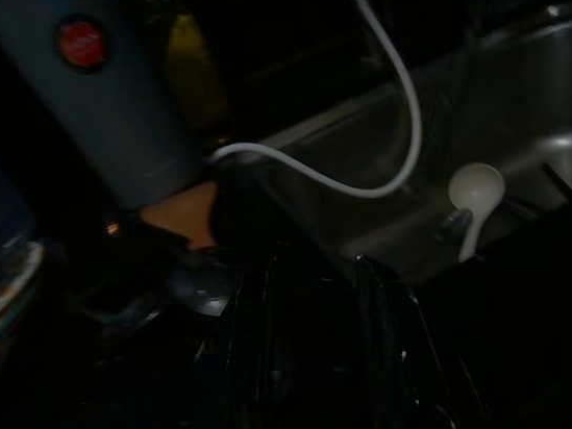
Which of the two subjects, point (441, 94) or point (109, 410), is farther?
point (441, 94)

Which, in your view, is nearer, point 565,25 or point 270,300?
point 270,300

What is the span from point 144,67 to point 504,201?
505 millimetres

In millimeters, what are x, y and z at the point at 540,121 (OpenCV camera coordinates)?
(390, -143, 631)

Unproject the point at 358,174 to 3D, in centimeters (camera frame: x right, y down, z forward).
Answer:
(10.3, -5.6, 58.7)

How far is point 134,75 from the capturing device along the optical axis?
1.296 ft

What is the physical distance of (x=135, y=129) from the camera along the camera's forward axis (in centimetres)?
40.5

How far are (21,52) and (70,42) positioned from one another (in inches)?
1.81

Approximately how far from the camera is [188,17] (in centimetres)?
51.8

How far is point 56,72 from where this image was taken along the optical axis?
368 millimetres

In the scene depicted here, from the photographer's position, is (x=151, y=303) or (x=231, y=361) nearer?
(x=231, y=361)

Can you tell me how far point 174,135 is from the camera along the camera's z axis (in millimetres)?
431

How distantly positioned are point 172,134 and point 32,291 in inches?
7.99

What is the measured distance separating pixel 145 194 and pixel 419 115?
38.0 cm

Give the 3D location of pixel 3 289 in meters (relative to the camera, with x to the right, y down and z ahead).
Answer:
(-0.218, 0.058, 0.316)

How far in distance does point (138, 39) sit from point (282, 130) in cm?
21.7

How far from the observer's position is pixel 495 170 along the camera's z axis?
590 mm

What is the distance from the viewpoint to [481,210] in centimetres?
59.1

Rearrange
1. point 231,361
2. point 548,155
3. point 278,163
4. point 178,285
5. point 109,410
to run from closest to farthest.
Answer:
point 231,361 < point 109,410 < point 178,285 < point 278,163 < point 548,155

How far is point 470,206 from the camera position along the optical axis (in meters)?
0.602

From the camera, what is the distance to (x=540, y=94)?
0.614 metres

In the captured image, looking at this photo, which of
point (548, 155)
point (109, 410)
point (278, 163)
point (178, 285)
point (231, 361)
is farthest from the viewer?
point (548, 155)

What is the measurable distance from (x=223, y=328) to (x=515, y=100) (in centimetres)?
67.7
